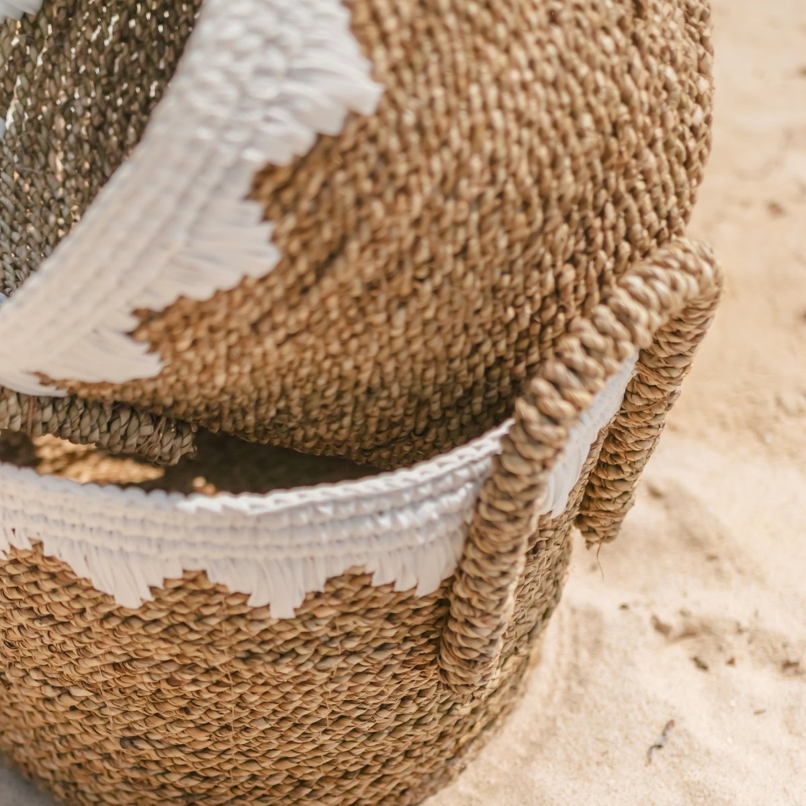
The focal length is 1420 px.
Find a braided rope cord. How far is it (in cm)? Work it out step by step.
Pixel: (540, 439)
Endpoints: (443, 678), (694, 242)
Span in the image = √((694 - 443)² + (678 - 242)²) = 503 px
Actual span ≈ 19.0 cm
Depth = focal length · actual span / span in the image = 1420 · 19.0 / 503 = 53.6 cm
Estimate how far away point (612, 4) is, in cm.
52.3
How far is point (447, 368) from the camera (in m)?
0.56
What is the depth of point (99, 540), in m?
0.53
